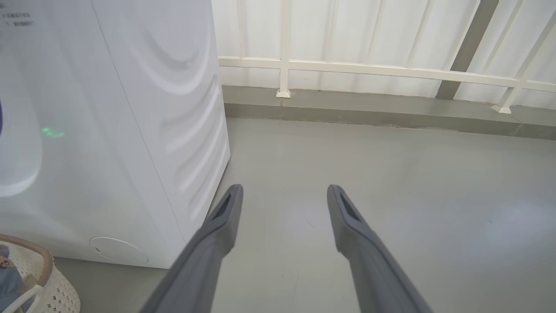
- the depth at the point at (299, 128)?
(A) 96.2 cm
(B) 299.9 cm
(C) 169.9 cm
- A
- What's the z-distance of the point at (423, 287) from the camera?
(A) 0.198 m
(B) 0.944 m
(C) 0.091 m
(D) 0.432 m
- D
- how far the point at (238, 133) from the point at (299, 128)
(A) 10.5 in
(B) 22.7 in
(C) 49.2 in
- A
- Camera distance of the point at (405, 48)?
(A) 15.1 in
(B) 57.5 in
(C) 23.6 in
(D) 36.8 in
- D
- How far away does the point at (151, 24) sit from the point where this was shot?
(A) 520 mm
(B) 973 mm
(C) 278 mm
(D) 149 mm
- C
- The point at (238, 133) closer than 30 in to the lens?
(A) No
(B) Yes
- A
